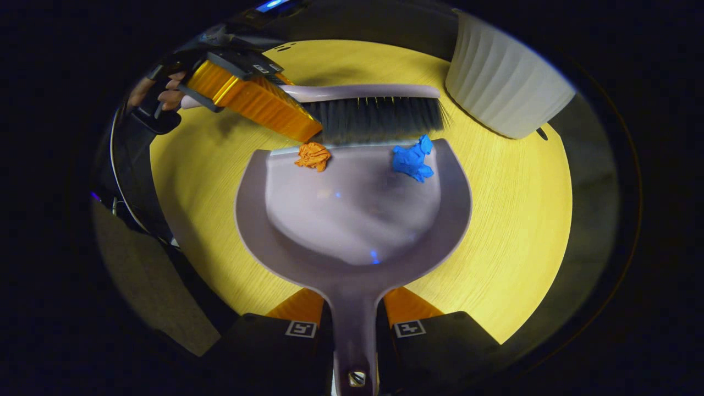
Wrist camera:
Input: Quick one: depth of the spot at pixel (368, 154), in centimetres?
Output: 18.5 centimetres
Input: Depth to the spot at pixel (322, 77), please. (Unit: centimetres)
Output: 25.7 centimetres
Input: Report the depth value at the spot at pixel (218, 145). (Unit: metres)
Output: 0.236 metres
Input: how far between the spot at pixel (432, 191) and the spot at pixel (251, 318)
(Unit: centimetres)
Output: 19.5 centimetres
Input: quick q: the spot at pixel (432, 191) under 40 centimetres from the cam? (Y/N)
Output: Y
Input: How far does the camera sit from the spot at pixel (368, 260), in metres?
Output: 0.159 metres
